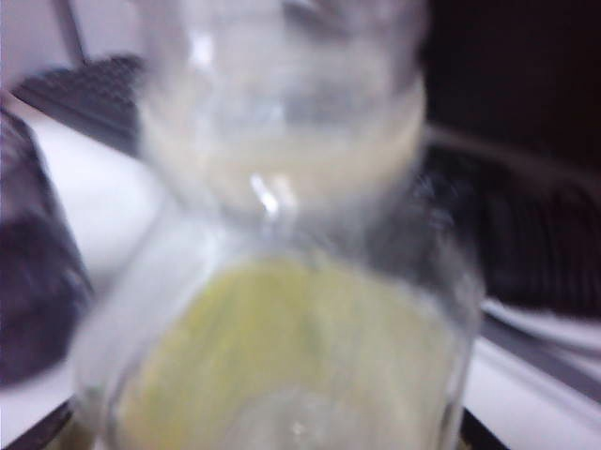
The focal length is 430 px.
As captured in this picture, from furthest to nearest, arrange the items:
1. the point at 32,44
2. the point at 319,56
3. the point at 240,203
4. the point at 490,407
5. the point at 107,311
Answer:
the point at 32,44 → the point at 319,56 → the point at 240,203 → the point at 107,311 → the point at 490,407

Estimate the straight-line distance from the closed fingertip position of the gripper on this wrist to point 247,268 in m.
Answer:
0.140

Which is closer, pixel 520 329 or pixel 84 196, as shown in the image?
pixel 520 329

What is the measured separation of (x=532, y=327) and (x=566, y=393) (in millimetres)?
36

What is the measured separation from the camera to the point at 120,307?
22.7 cm

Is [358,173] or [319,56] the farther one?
[319,56]

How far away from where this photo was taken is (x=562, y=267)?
0.712 feet

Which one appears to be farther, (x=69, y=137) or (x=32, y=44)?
(x=32, y=44)

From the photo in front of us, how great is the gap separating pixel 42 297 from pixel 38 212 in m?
0.039

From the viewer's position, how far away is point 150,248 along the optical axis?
0.264 meters

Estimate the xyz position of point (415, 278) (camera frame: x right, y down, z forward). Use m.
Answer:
(0.061, 0.031, 0.237)

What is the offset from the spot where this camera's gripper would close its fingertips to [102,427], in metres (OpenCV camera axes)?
(-0.033, 0.005, -0.007)

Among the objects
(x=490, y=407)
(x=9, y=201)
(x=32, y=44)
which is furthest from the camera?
(x=32, y=44)

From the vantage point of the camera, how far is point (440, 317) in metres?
0.219

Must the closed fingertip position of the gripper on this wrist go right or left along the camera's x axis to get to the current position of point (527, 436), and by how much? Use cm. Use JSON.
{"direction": "right", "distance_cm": 10.1}

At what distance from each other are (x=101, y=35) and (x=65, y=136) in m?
0.233

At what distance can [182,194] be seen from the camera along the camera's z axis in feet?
1.001

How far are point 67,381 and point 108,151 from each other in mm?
225

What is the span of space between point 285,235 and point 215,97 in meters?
0.171

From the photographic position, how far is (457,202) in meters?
0.260

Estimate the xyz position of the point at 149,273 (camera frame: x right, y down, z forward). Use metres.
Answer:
(-0.090, 0.029, 0.246)

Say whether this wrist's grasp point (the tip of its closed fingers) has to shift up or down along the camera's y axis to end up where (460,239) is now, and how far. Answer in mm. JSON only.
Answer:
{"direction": "up", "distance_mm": 28}

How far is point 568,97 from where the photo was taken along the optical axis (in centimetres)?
24.8

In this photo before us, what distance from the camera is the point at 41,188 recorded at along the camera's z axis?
175 mm

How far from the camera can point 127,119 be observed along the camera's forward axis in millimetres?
364

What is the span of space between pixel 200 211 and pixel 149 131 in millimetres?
106

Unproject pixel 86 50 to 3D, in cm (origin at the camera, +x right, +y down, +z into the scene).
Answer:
(-29.9, -23.8, 58.6)
